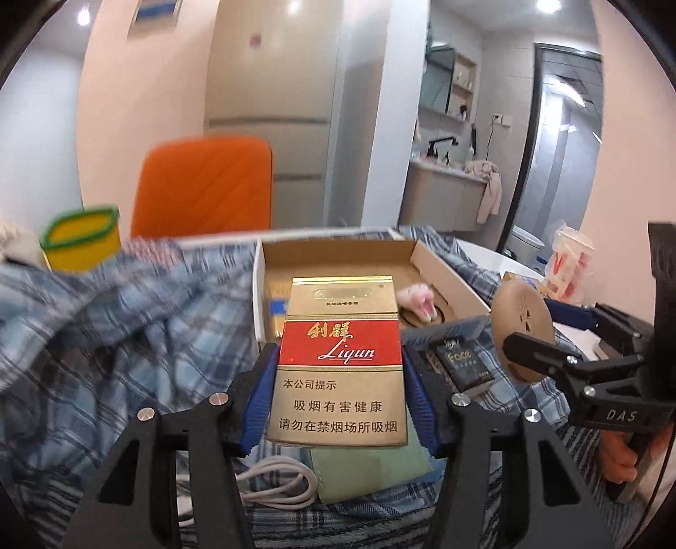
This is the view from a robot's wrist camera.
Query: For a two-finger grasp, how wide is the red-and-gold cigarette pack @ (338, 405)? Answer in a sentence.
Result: I'd say 5.4 centimetres.
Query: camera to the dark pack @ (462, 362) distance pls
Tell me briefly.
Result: Around 21.4 centimetres.
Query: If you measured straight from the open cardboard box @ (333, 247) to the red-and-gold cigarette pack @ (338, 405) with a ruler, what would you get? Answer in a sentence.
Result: That's roughly 28.4 centimetres.
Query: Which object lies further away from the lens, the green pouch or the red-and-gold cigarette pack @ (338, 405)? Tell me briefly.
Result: Probably the green pouch.
